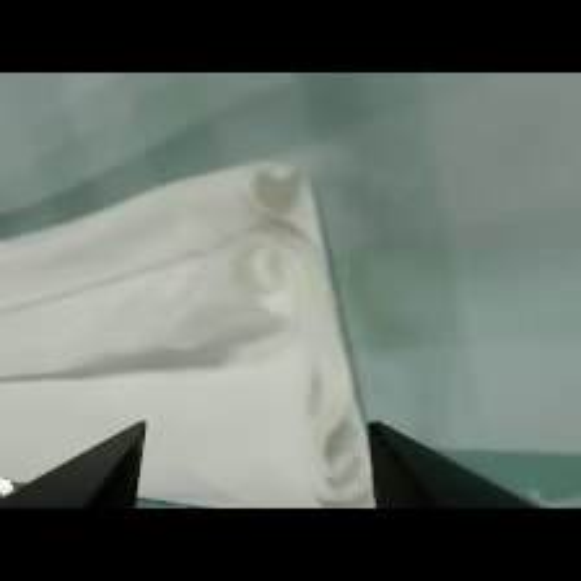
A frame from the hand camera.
1. Distance of pixel column 431, row 206 from the lens (millimetres)?
189
2. Distance of pixel column 522, row 354 from the lens (millimetres)?
189
3. Distance of pixel column 545, row 455 from the lens (millimetres)?
197
